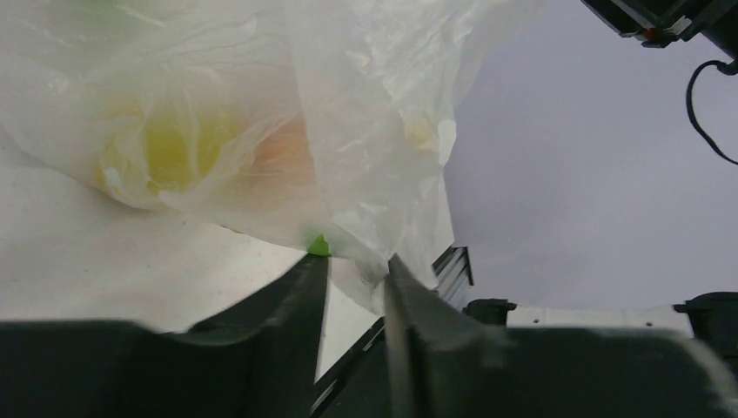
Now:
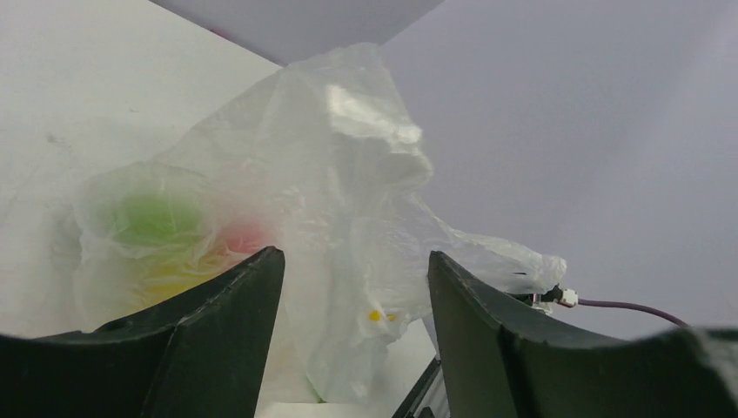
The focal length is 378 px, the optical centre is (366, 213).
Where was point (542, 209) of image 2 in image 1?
[619, 116]
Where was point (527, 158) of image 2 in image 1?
[627, 49]
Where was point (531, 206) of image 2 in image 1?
[607, 110]
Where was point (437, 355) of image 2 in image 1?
[453, 243]
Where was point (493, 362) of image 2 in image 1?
on the gripper
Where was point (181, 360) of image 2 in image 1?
on the gripper
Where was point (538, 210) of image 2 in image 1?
[614, 116]
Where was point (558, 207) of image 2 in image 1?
[639, 118]
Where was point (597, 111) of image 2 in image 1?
out of view
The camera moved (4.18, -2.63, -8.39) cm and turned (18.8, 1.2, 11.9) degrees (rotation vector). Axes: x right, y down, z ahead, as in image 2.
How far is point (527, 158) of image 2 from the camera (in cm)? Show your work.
In image 1: (627, 49)
Lens distortion: small
With the camera's turn undone = (627, 49) rotated by (-18.8, -1.2, -11.9) degrees = (568, 140)
Disparity in x = 568 − 527 = 41 px
Pixels from centre = 568 − 366 = 202 px
Depth = (focal length × move right − pixels from centre × move ahead) ÷ disparity = (378 × 4.18 − 202 × (-8.39)) ÷ 41 = (1580.04 − (-1694.78)) ÷ 41 = 3274.82 ÷ 41 = 79.9 cm
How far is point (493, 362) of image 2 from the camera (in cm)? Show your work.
In image 1: it moves with the camera, so can't triangulate
Estimated depth ≈ 7.1 cm
